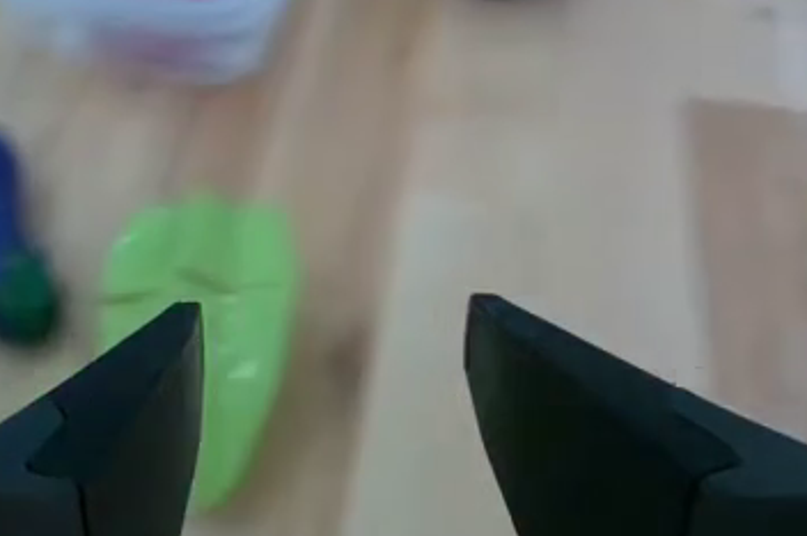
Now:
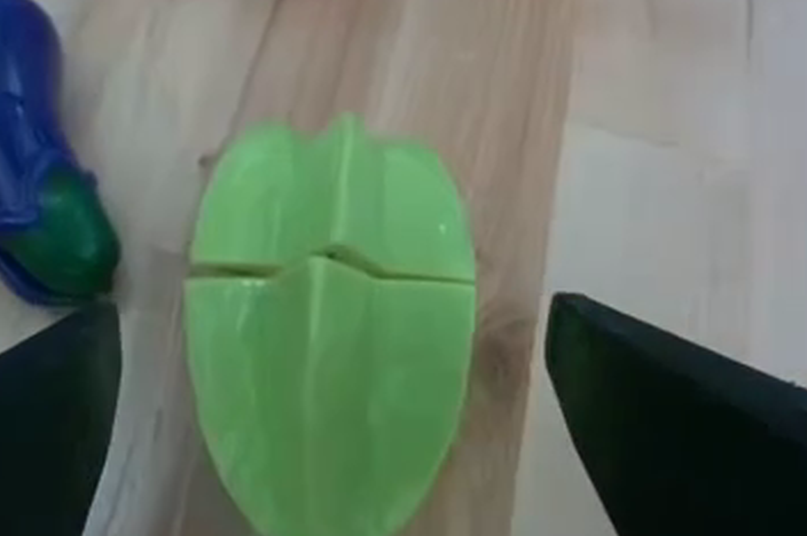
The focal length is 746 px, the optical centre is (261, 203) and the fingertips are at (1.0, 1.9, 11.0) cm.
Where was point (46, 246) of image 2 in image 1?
[7, 298]
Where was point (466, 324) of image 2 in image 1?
[282, 315]
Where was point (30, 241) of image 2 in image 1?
out of view
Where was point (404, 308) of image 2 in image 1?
[237, 307]
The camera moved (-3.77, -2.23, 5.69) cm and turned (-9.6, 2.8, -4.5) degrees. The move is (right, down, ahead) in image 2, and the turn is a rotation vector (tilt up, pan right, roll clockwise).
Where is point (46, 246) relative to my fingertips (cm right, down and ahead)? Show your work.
Same point in image 1: (7, 298)
Lens distortion: small
Without the rotation = (7, 298) rotated by (9.6, -2.8, 4.5) degrees = (-35, 151)
Disparity in y = 151 - 246 = -95 px
Pixels from centre = 151 - 203 = -52 px
Depth = (focal length * move down - pixels from centre * move ahead) / disparity = (746 * (-2.23) - (-52) * 5.69) / (-95) = (-1663.58 - (-295.88)) / (-95) = -1367.7 / (-95) = 14.4 cm
Right of the camera = (x - centre x) * depth / focal length = (46 - 261) * 14.4 / 746 = -4.2 cm
Down from the camera = (y - centre y) * depth / focal length = (246 - 203) * 14.4 / 746 = 0.8 cm
Offset = (right, down, depth) - fingertips = (-4.2, 0.8, 14.4) - (1.0, 1.9, 11.0) = (-5.2, -1.1, 3.4) cm
Between the fingers? no
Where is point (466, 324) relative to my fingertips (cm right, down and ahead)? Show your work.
Same point in image 1: (282, 315)
Lens distortion: small
Without the rotation = (282, 315) rotated by (9.6, -2.8, 4.5) degrees = (242, 189)
Disparity in x = 242 - 466 = -224 px
Pixels from centre = 242 - 261 = -19 px
Depth = (focal length * move right - pixels from centre * move ahead) / disparity = (746 * (-3.77) - (-19) * 5.69) / (-224) = (-2812.42 - (-108.11)) / (-224) = -2704.31 / (-224) = 12.1 cm
Right of the camera = (x - centre x) * depth / focal length = (466 - 261) * 12.1 / 746 = 3.3 cm
Down from the camera = (y - centre y) * depth / focal length = (324 - 203) * 12.1 / 746 = 2.0 cm
Offset = (right, down, depth) - fingertips = (3.3, 2.0, 12.1) - (1.0, 1.9, 11.0) = (2.3, 0.1, 1.1) cm
Between the fingers? maybe
